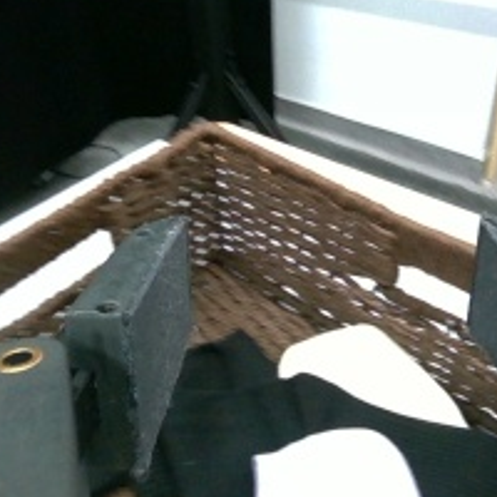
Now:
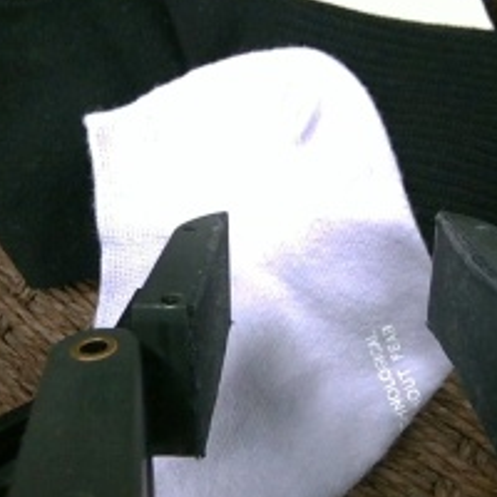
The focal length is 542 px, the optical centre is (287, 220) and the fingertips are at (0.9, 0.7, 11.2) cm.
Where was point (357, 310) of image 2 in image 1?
out of view
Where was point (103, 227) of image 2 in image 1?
out of view
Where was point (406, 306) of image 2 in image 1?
out of view
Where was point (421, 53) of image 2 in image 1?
[427, 437]
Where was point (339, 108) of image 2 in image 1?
[387, 464]
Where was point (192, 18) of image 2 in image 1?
[311, 408]
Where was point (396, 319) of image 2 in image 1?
out of view
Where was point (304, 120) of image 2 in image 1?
[367, 464]
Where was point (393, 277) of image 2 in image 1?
out of view
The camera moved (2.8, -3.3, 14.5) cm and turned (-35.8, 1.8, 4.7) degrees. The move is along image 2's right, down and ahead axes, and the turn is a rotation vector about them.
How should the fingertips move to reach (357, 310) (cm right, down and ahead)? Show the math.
In image 1: out of view, so can't triangulate
Depth by eye ≈ 12.0 cm
Right of the camera = (x − centre x) × depth / focal length = (357 − 287) × 12.0 / 542 = 1.5 cm
Down from the camera = (y − centre y) × depth / focal length = (310 − 220) × 12.0 / 542 = 2.0 cm
Offset = (right, down, depth) − fingertips = (1.5, 2.0, 12.0) − (0.9, 0.7, 11.2) = (0.6, 1.3, 0.8) cm
Between the fingers? maybe
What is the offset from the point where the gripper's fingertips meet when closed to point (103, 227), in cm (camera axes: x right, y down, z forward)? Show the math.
In image 1: out of view, so can't triangulate
Depth by eye ≈ 13.3 cm
Right of the camera = (x − centre x) × depth / focal length = (103 − 287) × 13.3 / 542 = -4.5 cm
Down from the camera = (y − centre y) × depth / focal length = (227 − 220) × 13.3 / 542 = 0.2 cm
Offset = (right, down, depth) − fingertips = (-4.5, 0.2, 13.3) − (0.9, 0.7, 11.2) = (-5.4, -0.5, 2.1) cm
Between the fingers? no
